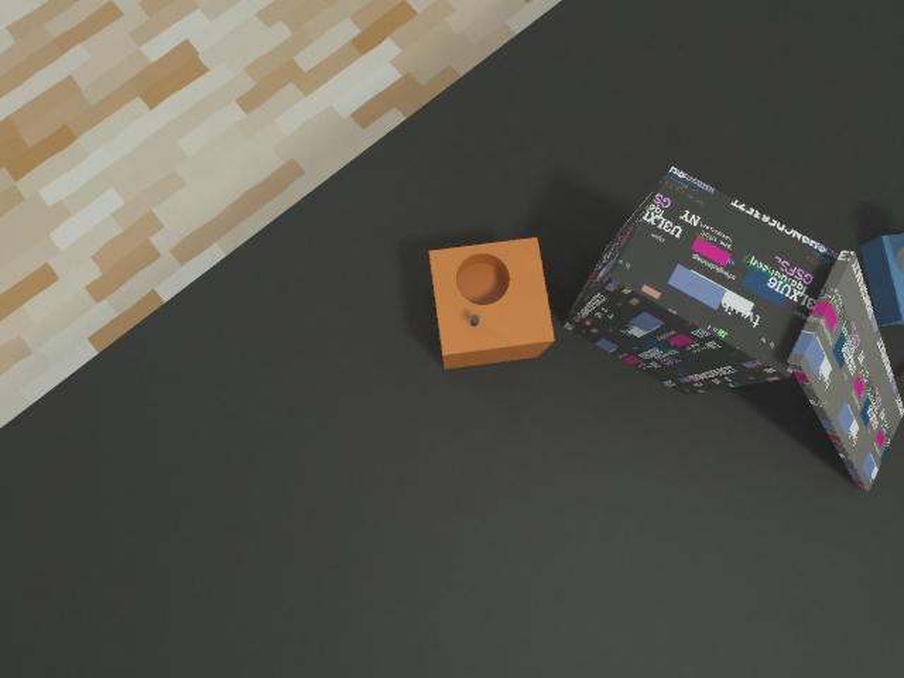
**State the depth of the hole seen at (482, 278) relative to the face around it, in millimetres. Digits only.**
21

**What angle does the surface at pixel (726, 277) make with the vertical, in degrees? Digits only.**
90

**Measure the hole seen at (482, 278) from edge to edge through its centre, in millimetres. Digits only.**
35

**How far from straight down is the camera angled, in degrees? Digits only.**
10

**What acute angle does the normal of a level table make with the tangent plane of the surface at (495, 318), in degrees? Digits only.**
90

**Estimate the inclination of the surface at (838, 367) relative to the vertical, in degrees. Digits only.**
48

